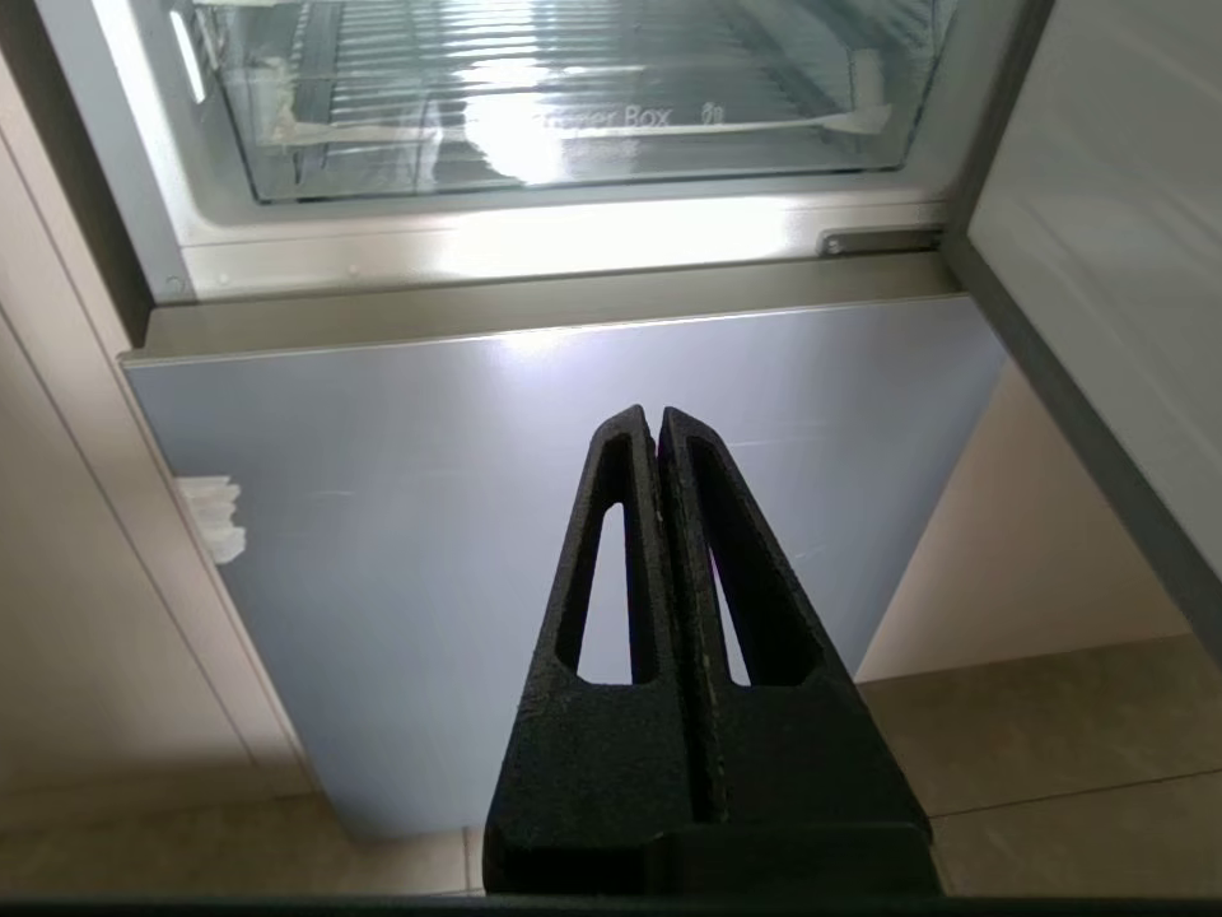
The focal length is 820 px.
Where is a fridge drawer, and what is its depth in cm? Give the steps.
Location: (556, 116)
Endpoints: (227, 101), (923, 101)
Apparent span = 923 − 227 = 696 px
True span ≈ 44.1 cm
Distance = focal length × true span / apparent span = 820 × 44.1 / 696 = 52.0 cm
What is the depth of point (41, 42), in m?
0.448
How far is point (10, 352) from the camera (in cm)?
57.6
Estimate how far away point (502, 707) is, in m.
0.848
